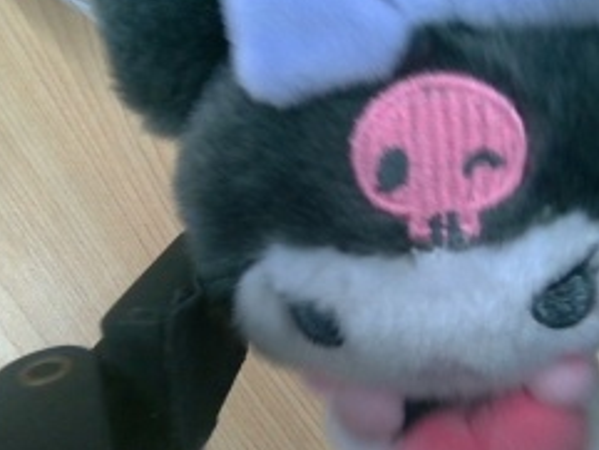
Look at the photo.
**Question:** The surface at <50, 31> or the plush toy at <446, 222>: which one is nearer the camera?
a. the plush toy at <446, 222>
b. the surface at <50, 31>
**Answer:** a.

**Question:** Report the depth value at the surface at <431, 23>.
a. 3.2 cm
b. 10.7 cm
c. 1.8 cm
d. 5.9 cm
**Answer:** d.

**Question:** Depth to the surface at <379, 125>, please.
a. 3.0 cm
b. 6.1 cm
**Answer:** b.

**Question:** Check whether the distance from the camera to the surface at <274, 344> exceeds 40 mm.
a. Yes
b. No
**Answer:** a.

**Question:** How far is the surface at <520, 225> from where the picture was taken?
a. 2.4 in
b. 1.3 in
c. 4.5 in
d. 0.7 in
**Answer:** a.

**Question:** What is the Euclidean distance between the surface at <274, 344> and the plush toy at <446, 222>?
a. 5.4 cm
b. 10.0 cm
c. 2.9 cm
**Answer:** c.

